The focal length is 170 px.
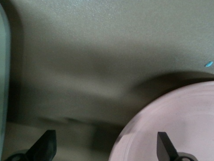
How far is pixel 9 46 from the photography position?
141 mm

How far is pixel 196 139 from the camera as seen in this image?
0.176 meters

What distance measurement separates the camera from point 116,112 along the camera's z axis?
17.5cm

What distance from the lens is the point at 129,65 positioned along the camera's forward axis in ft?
0.530

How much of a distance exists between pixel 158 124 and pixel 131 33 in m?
0.095

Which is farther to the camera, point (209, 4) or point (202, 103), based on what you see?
point (202, 103)

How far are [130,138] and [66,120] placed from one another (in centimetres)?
6.7

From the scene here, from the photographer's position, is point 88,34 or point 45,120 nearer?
point 88,34

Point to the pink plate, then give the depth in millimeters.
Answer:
[196, 132], 174 millimeters

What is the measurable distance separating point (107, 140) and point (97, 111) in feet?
0.112

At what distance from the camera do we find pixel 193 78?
162mm

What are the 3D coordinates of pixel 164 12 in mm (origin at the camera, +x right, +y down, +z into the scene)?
(51, -61, 148)

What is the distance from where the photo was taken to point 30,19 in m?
0.155

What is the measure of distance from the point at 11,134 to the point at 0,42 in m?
0.103

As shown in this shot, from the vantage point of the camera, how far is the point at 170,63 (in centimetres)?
15.9

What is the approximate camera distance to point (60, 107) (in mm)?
176

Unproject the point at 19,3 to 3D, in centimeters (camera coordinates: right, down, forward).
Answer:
(-7.6, -6.7, 15.2)
